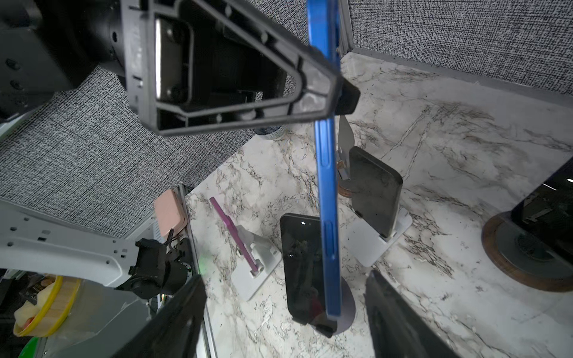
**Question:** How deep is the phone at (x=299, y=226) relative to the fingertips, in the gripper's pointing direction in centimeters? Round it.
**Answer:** 13 cm from the fingertips.

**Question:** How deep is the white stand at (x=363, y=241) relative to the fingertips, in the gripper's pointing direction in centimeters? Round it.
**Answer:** 19 cm from the fingertips.

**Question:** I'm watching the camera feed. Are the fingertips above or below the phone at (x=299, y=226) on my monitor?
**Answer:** The fingertips appear below the phone at (x=299, y=226) in the camera image.

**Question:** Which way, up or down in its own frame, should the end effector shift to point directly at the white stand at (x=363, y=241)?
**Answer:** Shift down.

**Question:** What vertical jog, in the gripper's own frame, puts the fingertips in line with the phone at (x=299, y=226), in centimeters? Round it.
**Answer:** Move the gripper 8 cm down.

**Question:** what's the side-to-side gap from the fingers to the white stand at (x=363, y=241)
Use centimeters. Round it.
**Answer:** That's 15 cm right.

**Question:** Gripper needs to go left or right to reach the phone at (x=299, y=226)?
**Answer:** Confirmed: right.

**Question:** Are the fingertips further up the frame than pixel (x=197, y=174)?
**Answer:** No.

